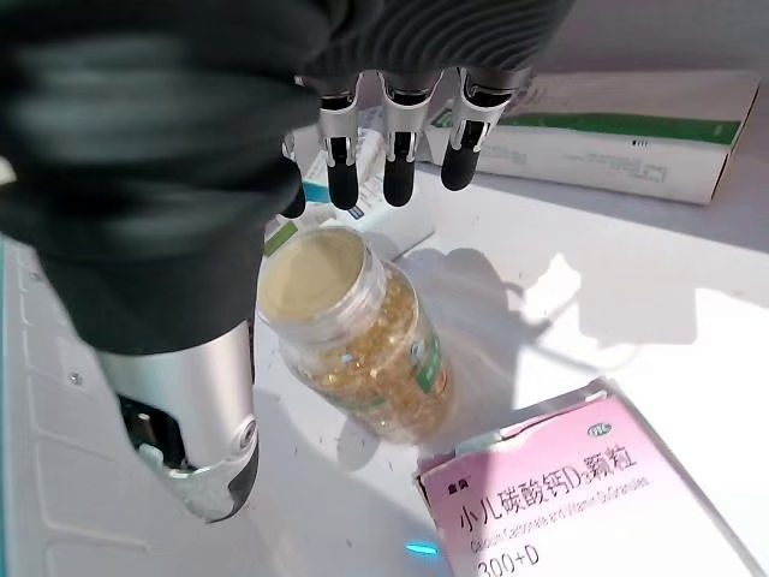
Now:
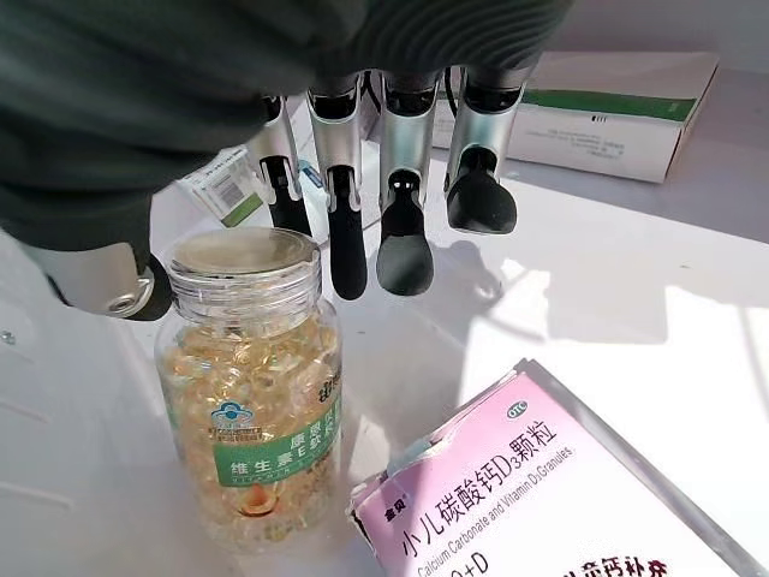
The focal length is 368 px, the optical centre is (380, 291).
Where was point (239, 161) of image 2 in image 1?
hidden
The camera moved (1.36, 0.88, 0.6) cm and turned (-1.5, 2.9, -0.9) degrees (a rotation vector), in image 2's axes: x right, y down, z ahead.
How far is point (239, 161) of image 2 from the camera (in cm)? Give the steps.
Same point in image 1: hidden, so can't triangulate
Depth ≈ 28.5 cm
